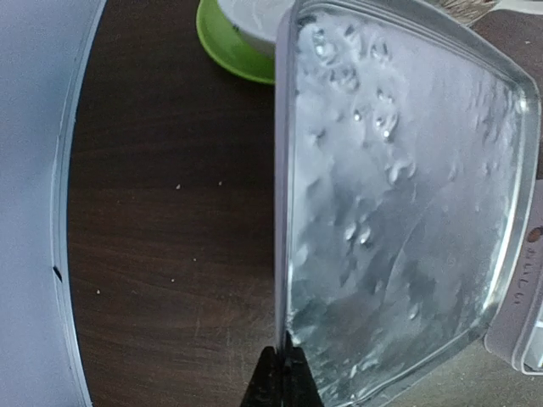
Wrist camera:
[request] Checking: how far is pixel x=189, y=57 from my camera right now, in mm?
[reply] 215 millimetres.
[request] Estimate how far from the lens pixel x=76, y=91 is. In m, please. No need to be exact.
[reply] 0.21 metres.
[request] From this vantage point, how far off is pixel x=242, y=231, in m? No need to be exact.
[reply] 0.21 metres.
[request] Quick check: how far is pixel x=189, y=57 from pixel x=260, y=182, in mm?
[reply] 129 millimetres.
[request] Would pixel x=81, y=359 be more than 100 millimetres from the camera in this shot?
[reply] Yes.
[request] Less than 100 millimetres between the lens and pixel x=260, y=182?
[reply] No.
